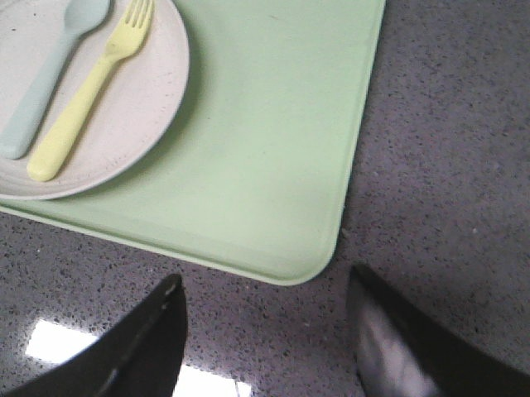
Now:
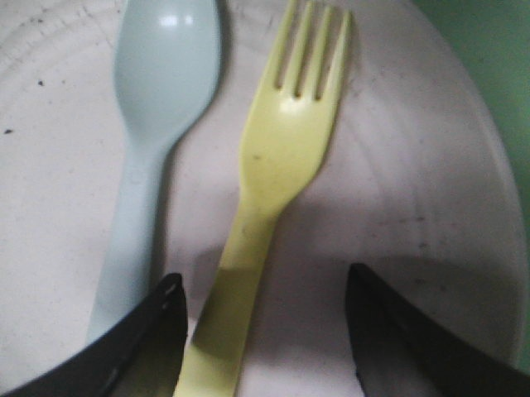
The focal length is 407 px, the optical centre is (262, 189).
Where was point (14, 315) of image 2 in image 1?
out of view
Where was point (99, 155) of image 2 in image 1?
[50, 41]
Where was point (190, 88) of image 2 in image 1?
[94, 17]
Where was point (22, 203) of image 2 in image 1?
[7, 56]
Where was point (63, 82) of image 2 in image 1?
[44, 14]
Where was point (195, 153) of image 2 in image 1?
[90, 41]
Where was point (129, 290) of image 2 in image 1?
[45, 86]
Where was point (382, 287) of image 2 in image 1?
on the gripper
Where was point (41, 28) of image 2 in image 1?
out of view
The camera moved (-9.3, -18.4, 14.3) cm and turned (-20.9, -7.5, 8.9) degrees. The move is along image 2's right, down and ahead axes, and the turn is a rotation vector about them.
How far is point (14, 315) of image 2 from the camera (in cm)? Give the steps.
In image 1: out of view, so can't triangulate
Estimated depth ~ 14.0 cm
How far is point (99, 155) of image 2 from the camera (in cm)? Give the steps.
In image 1: (50, 41)
Lens distortion: small
Without the rotation = (50, 41) rotated by (20.9, 7.5, -8.9) degrees = (43, -103)
Shift in y = -103 - 155 = -258 px
Pixels from centre = -103 - 189 = -292 px
Depth = (focal length * move down - pixels from centre * move ahead) / shift = (407 * (-18.4) - (-292) * 14.3) / (-258) = (-7488.8 - (-4175.6)) / (-258) = -3313.2 / (-258) = 12.8 cm
